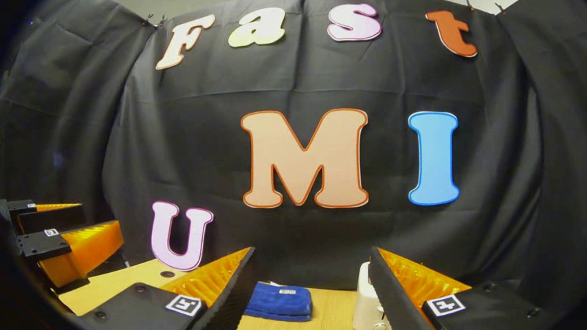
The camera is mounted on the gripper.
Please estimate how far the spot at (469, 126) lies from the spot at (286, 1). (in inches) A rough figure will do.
The distance is about 37 in.
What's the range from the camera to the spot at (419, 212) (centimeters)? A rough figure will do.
About 56 cm from the camera.
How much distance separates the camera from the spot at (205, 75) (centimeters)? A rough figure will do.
That's 74 cm.
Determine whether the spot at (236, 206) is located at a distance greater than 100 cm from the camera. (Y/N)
N.
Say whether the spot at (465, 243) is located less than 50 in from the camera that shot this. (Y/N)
Y.
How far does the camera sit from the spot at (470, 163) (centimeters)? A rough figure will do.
Maybe 51 cm.
